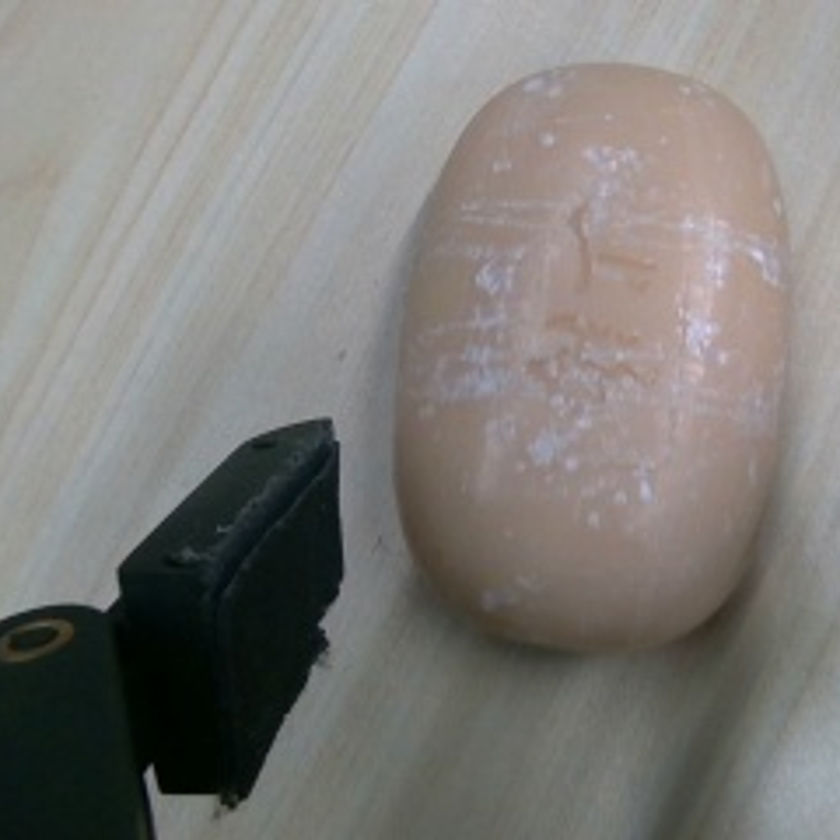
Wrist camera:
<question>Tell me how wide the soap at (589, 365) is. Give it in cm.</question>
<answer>roughly 5.6 centimeters</answer>
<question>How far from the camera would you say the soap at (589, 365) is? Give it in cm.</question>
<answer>roughly 10.4 centimeters</answer>
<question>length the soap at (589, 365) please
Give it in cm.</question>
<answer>roughly 9.0 centimeters</answer>
